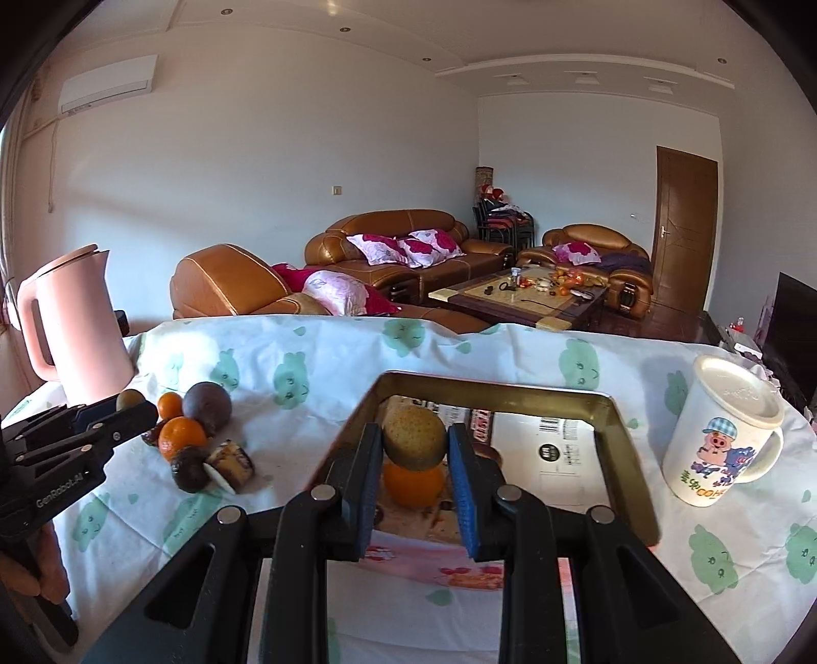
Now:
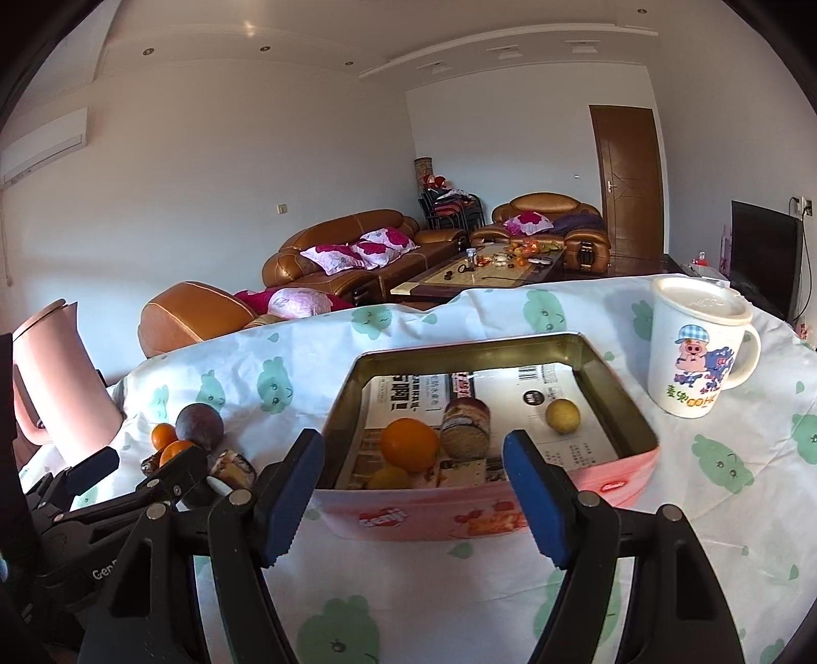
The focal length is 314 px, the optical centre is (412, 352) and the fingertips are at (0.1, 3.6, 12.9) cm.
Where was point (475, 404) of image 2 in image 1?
[489, 448]
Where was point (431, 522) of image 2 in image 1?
[417, 566]
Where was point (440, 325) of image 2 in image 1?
[472, 356]
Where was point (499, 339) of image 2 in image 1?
[528, 386]
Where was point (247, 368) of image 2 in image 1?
[267, 356]
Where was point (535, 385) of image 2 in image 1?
[554, 439]
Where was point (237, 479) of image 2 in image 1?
[234, 472]
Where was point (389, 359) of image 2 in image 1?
[413, 381]
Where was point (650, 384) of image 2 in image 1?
[666, 463]
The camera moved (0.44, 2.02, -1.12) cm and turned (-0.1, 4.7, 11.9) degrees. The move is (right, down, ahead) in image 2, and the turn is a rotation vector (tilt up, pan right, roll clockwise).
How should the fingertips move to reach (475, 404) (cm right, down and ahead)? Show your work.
In image 1: (489, 448)
Lens distortion: too large to triangulate
Depth ~ 21.0 cm
Right of the camera = (x - centre x) * depth / focal length = (475 - 412) * 21.0 / 314 = 4.2 cm
Down from the camera = (y - centre y) * depth / focal length = (404 - 352) * 21.0 / 314 = 3.5 cm
Offset = (right, down, depth) - fingertips = (4.2, 3.5, 21.0) - (0.1, 3.6, 12.9) = (4.1, -0.1, 8.1) cm
Between the fingers? no
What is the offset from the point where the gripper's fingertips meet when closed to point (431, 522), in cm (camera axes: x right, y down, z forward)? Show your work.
In image 1: (417, 566)
Lens distortion: too large to triangulate
Depth ~ 14.8 cm
Right of the camera ~ 1.0 cm
Down from the camera ~ 9.0 cm
Offset = (right, down, depth) - fingertips = (1.0, 9.0, 14.8) - (0.1, 3.6, 12.9) = (0.9, 5.4, 1.9) cm
Between the fingers? no
